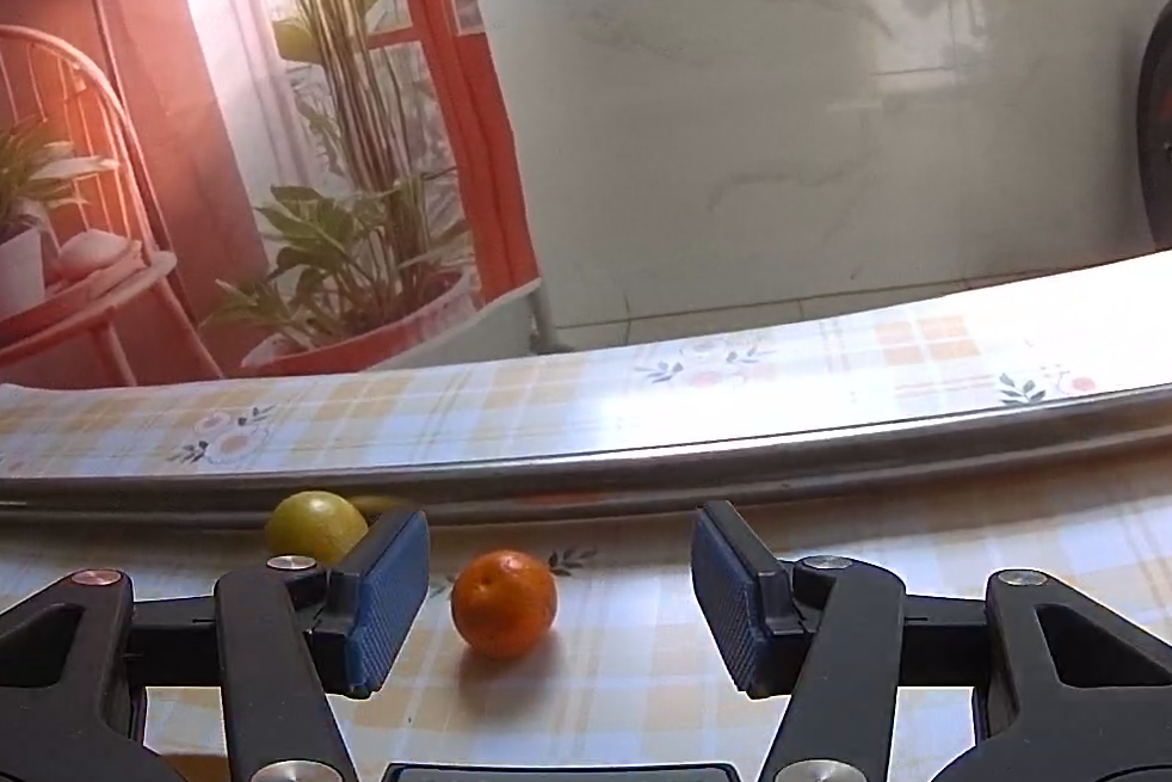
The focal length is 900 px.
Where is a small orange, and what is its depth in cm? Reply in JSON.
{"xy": [505, 591], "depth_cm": 30.2}
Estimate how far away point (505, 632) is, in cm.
29.8
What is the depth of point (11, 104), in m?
0.84
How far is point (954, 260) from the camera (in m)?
1.44
